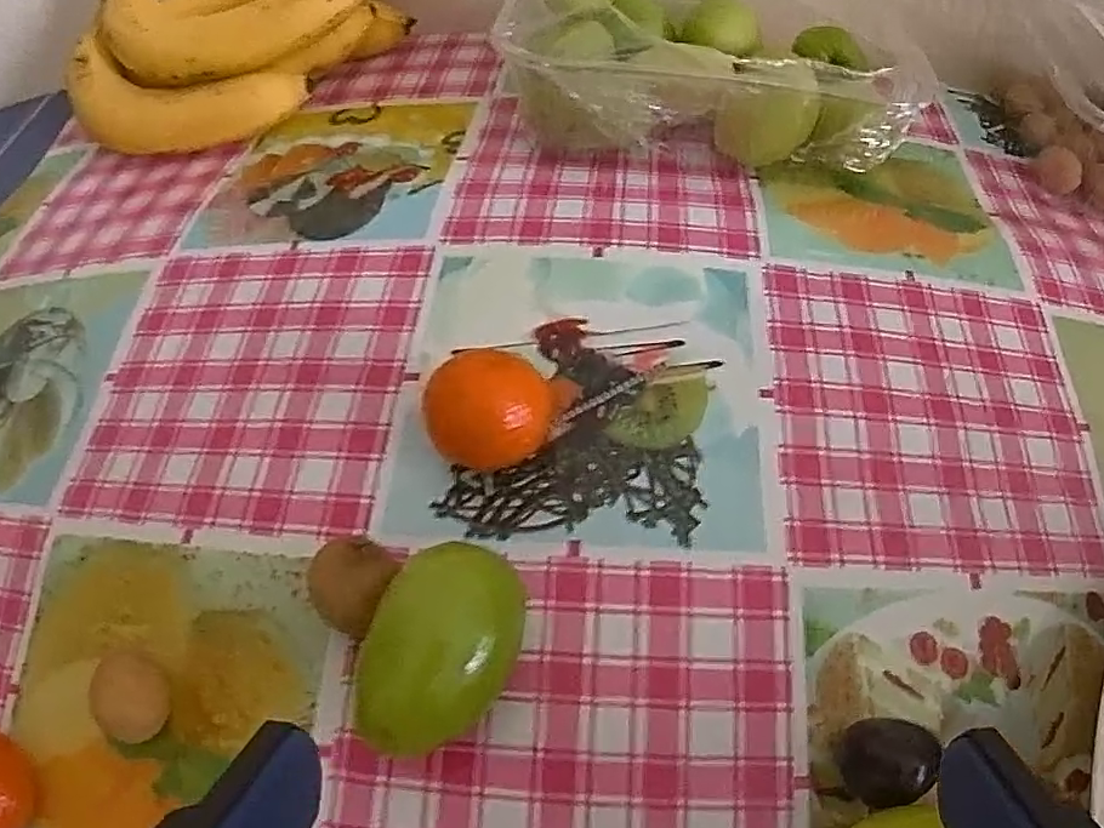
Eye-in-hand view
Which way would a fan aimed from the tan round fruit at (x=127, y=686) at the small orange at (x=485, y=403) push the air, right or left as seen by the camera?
Right
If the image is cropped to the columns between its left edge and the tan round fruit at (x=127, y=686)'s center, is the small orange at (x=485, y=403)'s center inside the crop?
No
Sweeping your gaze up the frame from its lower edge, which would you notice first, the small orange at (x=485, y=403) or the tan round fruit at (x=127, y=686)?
The tan round fruit
